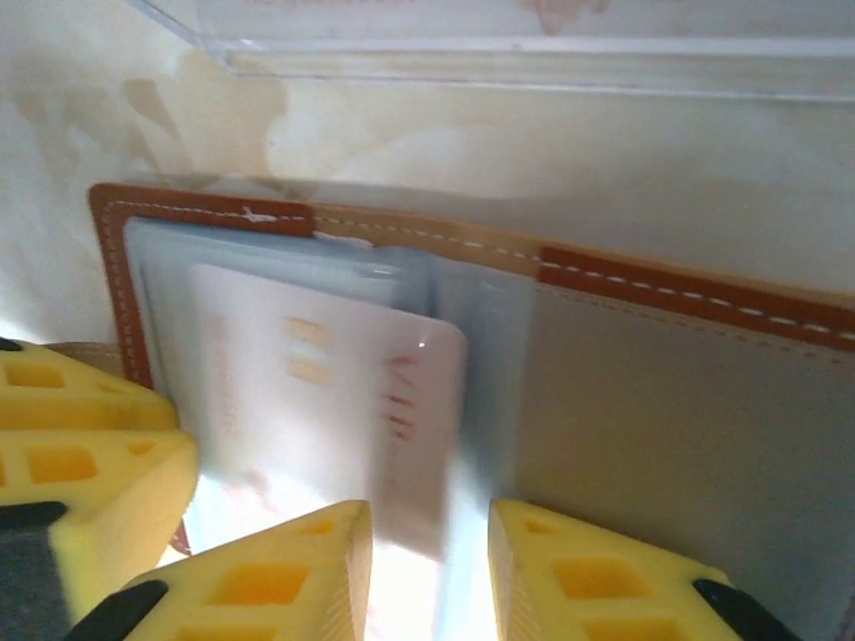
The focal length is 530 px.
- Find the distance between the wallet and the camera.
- 7.5 cm
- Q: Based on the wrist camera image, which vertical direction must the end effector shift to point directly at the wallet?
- up
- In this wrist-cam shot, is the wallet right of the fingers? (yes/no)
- yes
